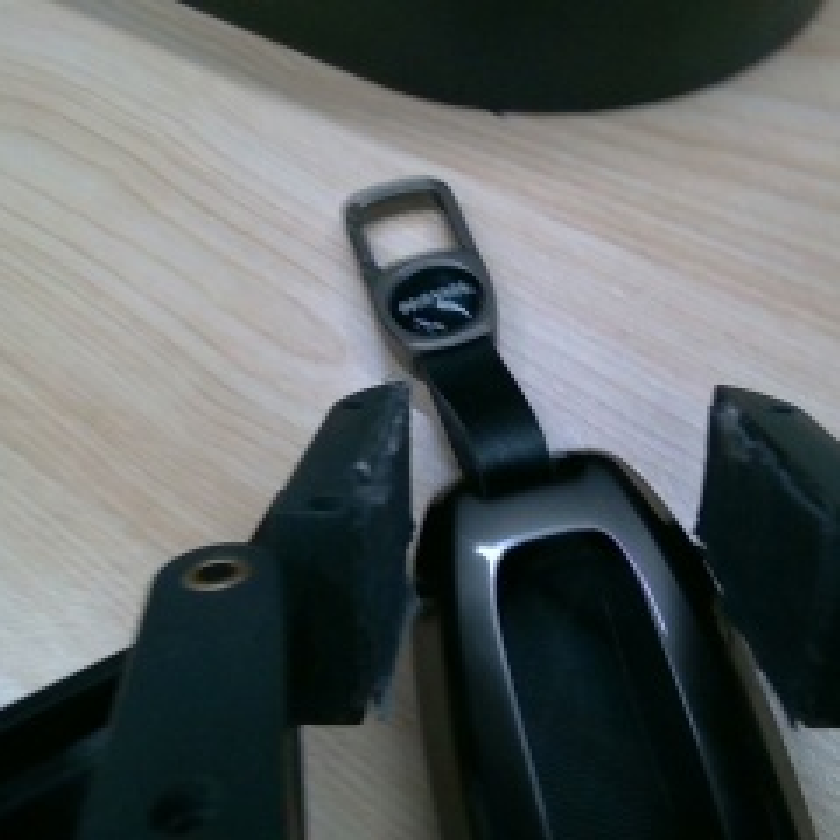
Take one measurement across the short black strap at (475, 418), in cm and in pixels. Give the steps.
True size ≈ 1.1 cm
Endpoints: (445, 432), (523, 399)
Size in pixels = sqrt((523 - 445)^2 + (432 - 399)^2) = 85 px
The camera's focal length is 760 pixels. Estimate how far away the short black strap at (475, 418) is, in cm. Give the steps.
Distance from the camera = focal length * true size / size in pixels = 760 * 1.1 / 85 = 9.8 cm
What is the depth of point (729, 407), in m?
0.089
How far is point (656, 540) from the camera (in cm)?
8.5
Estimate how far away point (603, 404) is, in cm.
12.5
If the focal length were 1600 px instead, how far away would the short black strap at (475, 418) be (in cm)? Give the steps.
Distance from the camera = focal length * true size / size in pixels = 1600 * 1.1 / 85 = 20.7 cm
